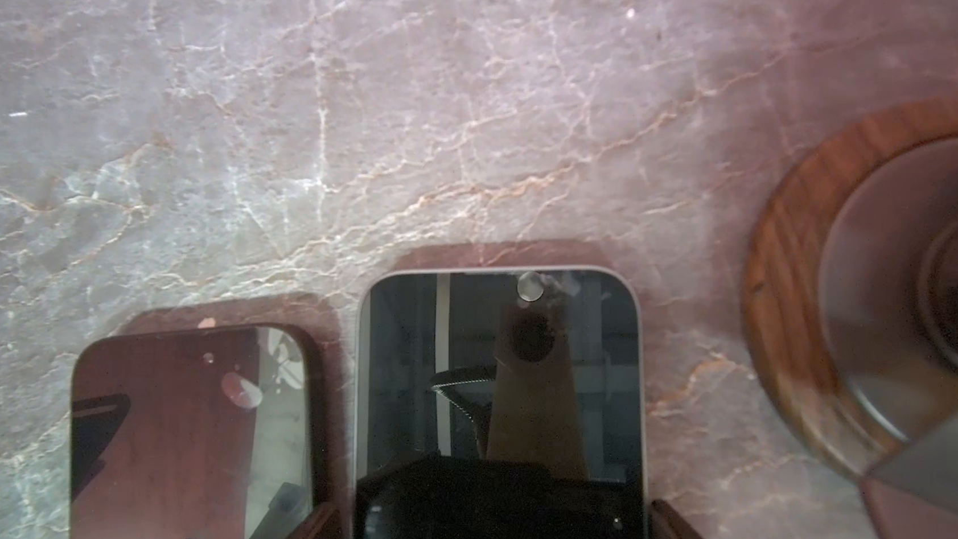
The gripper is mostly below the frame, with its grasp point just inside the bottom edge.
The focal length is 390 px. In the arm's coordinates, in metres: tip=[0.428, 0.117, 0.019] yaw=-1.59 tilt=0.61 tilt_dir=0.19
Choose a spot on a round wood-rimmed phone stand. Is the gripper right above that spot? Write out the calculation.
Round wood-rimmed phone stand: pixel (823, 412)
Where the gripper would land: (480, 528)
Offset right in the image ≈ 0.081 m
Offset up in the image ≈ 0.026 m
Image right, in the arm's axes = (cos(yaw), sin(yaw)) = (cos(-1.59), sin(-1.59)) = (-0.019, -1.000)
Image up, in the arm's axes = (-sin(yaw), cos(yaw)) = (1.000, -0.019)
Move = offset right × image right + offset up × image up = 0.081 × (-0.019, -1.000) + 0.026 × (1.000, -0.019) = (0.024, -0.081) m
New position = tip + move = (0.428, 0.117) + (0.024, -0.081) = (0.452, 0.036) m
Length of the move = √(0.024² + (-0.081)²) = 0.084 m
Lined up (within 0.02 m)? 0.084 ≥ 0.02, so no
